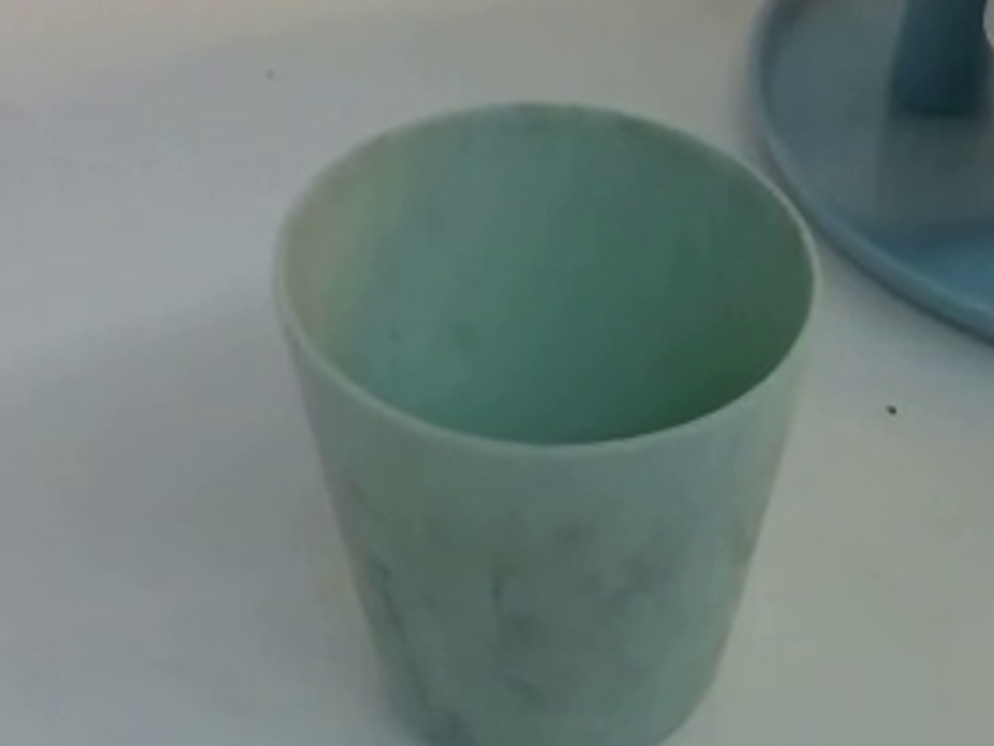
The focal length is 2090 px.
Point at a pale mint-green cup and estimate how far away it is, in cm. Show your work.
Position in the image: (544, 306)
Edges: (497, 108), (672, 728)
Size in the image = sqrt((672 - 497)**2 + (728 - 108)**2) = 644 px
Real size ~ 10.0 cm
Distance from the camera = focal length * real size / size in the image = 2090 * 10.0 / 644 = 32.5 cm
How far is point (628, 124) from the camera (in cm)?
31.0
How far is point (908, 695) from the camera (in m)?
0.356
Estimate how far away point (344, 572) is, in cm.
36.7
